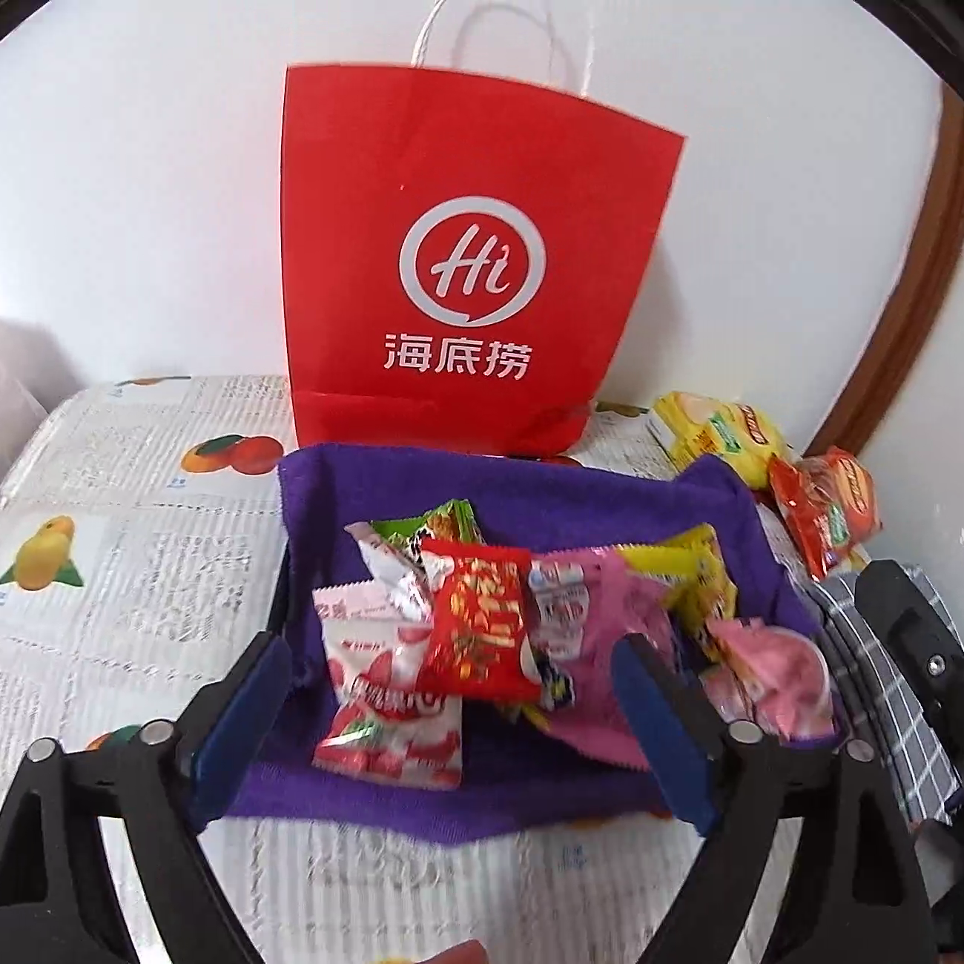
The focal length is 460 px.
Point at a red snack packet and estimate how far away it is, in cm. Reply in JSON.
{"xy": [480, 654], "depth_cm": 18.3}
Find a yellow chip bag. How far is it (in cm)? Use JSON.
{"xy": [690, 426], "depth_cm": 37.1}
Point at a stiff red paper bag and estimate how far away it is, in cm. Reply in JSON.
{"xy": [468, 225], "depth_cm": 21.5}
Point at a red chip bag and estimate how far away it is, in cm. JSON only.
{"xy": [827, 503], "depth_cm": 31.6}
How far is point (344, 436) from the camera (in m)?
0.329
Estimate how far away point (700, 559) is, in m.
0.236
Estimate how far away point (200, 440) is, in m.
0.328
